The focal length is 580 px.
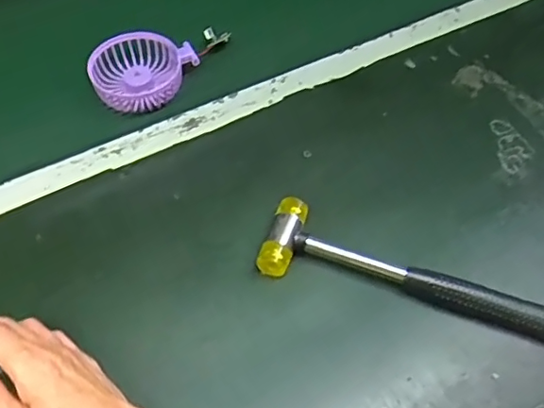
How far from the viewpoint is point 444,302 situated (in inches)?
17.18

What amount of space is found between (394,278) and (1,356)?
272 millimetres

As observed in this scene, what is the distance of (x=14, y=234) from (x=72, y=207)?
0.048 m

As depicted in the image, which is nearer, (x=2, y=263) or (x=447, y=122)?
(x=2, y=263)

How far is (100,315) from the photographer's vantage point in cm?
45.6

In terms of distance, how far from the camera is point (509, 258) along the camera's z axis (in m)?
0.553

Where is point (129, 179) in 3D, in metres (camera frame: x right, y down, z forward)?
(-0.120, -0.020, 0.496)

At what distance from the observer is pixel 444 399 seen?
407mm

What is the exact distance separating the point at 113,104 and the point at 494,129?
0.366m

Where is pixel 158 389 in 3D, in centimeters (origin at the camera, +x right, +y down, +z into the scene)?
(-8.4, 13.7, 43.3)

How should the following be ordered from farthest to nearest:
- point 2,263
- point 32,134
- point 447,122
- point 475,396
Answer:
1. point 32,134
2. point 447,122
3. point 2,263
4. point 475,396

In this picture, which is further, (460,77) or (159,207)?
(460,77)

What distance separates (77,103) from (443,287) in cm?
52.3

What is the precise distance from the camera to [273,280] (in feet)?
1.477

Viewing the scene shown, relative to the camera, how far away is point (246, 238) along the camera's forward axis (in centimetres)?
47.2

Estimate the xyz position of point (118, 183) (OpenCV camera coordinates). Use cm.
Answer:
(-12.9, -1.7, 49.3)

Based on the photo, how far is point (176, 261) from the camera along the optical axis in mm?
465

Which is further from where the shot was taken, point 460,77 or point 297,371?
point 460,77

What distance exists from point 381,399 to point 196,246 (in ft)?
0.601

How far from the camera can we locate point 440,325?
43.1 centimetres

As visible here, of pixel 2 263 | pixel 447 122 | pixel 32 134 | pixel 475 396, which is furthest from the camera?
pixel 32 134

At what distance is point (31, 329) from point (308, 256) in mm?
203

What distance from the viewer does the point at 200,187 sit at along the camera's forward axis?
1.654ft
